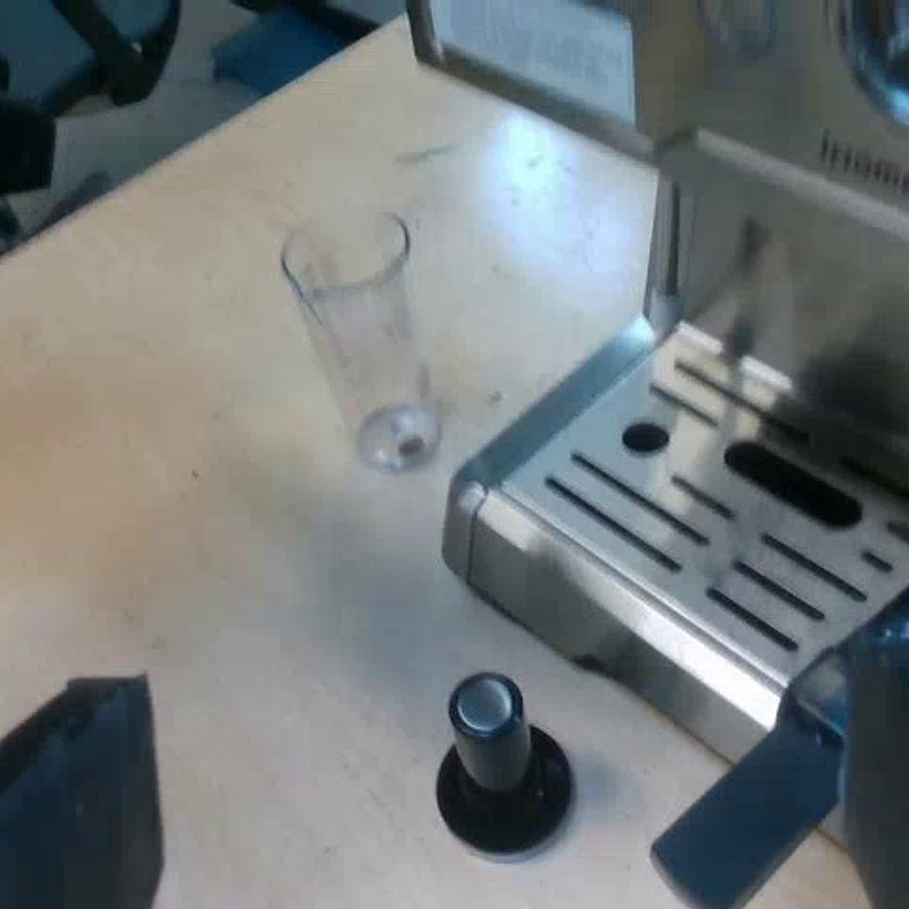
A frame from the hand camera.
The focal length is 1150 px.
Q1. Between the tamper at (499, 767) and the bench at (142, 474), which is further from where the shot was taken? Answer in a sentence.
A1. Between the bench at (142, 474) and the tamper at (499, 767), the one lying at greater depth is the bench.

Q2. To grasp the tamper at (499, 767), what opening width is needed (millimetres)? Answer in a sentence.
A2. The real-world width of the tamper at (499, 767) is close to 46 mm.

